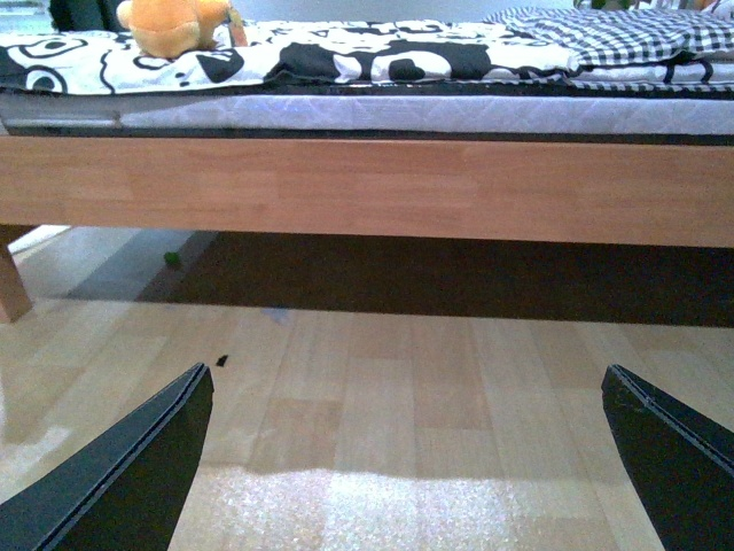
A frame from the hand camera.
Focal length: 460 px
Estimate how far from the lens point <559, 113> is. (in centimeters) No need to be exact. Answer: 73
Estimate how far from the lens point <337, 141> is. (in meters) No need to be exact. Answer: 0.74
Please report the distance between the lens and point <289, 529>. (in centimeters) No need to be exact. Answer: 60
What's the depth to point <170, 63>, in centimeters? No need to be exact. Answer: 77
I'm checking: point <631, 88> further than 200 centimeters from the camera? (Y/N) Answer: N
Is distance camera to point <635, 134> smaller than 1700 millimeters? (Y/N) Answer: Y
